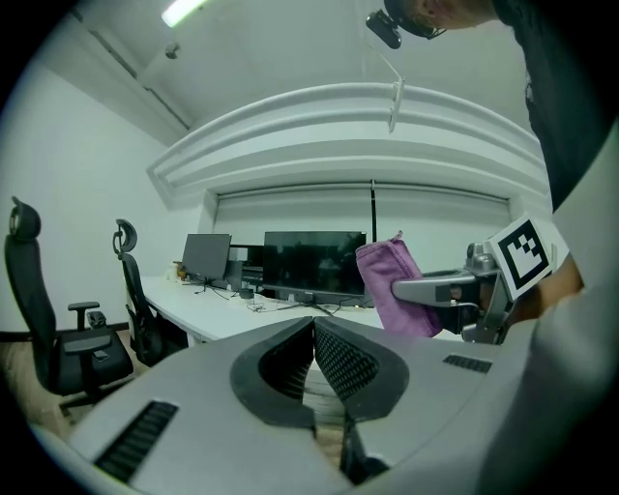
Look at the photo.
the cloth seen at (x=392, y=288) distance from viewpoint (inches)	7.0
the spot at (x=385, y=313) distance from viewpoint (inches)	6.9
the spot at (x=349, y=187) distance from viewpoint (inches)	48.8
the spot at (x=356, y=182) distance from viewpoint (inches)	48.2
